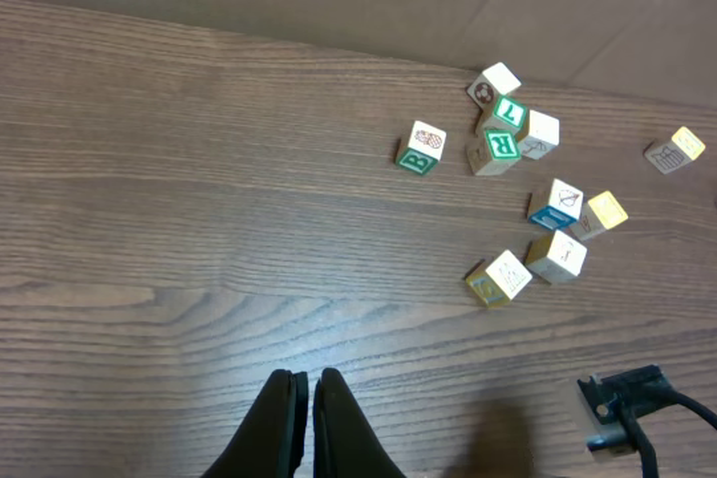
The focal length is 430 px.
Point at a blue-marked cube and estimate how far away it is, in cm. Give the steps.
Pixel: (555, 203)
Opposite edges: (547, 227), (564, 184)
Size in pixels = sqrt((564 - 547)^2 + (227 - 184)^2) = 46 px
Real size: about 4.0 cm
Depth = focal length * real size / size in pixels = 430 * 4.0 / 46 = 37.4 cm
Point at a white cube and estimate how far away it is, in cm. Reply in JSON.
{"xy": [497, 81], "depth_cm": 41.0}
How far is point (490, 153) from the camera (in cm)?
37.9
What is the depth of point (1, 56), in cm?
35.2
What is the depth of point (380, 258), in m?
0.354
